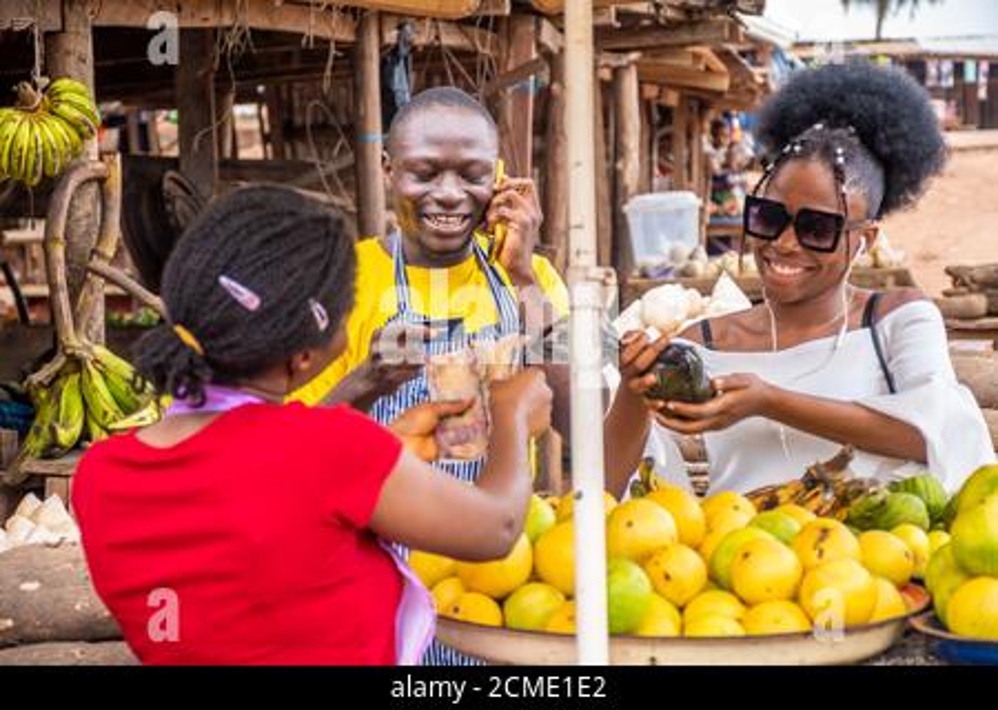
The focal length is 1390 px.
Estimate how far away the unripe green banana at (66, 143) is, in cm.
496.9
